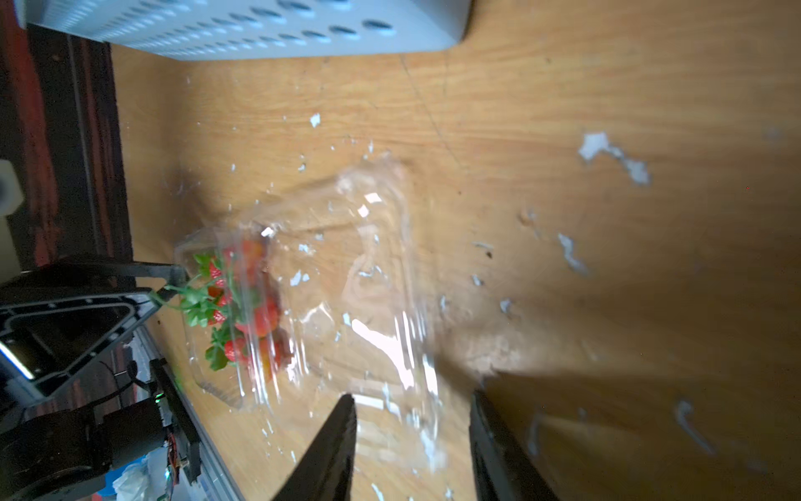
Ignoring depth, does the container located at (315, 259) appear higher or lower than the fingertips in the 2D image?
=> higher
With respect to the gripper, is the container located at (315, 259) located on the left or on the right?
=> left
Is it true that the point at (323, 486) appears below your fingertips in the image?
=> yes
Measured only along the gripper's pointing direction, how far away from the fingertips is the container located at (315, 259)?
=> 65 mm
